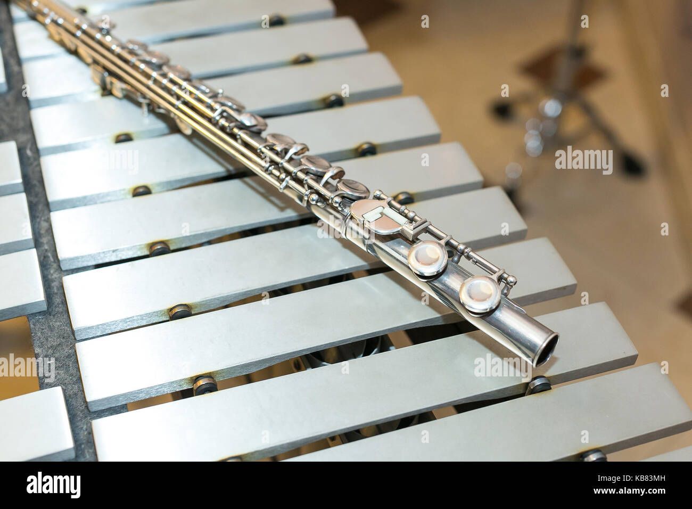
What's the range from the camera to the flute keys at <428, 258>? Reply in plain English. -> About 530 millimeters from the camera.
How far is the spot at pixel <397, 139> from the flute keys at <428, 258>? Reply in plain English. -> Approximately 133 millimeters.
Pick the farther one: the spot at pixel <353, 307> or the spot at pixel <397, 139>. Reply in plain English. -> The spot at pixel <397, 139>.
Give me the depth of the white xylophone bar at <348, 397>. Reply in plain English. -> Depth: 518 millimeters.
what is distance between the spot at pixel <353, 307> and the white xylophone bar at <348, 397>
Reply in plain English. -> Close to 54 millimeters.
